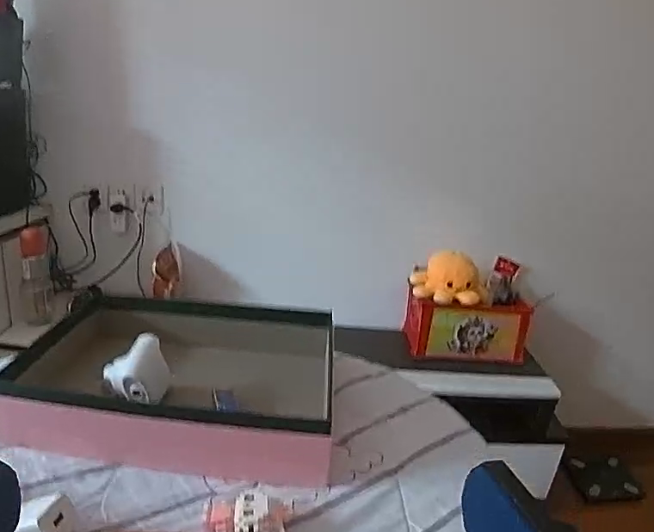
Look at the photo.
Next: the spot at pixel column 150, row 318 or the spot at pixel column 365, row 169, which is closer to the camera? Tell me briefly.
The spot at pixel column 150, row 318, it seems.
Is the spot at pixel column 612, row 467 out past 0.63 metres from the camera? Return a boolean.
True
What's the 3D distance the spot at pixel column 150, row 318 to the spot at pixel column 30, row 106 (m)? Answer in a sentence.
My estimate is 1.20 metres.
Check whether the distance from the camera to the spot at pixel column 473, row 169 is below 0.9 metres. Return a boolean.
False
